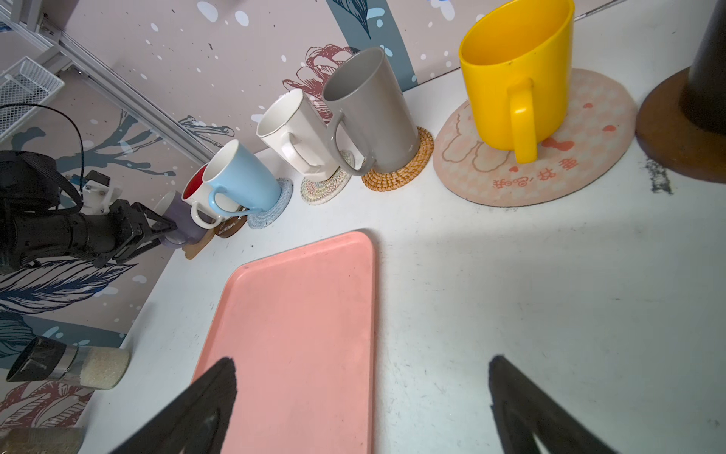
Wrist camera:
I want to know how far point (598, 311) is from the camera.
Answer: 17.3 cm
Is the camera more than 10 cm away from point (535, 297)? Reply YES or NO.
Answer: YES
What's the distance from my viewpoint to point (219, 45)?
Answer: 48.8 cm
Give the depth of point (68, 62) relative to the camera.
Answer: 52.9 cm
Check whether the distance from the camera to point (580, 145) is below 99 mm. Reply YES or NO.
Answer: NO
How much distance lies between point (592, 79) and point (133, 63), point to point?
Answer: 81.9 cm
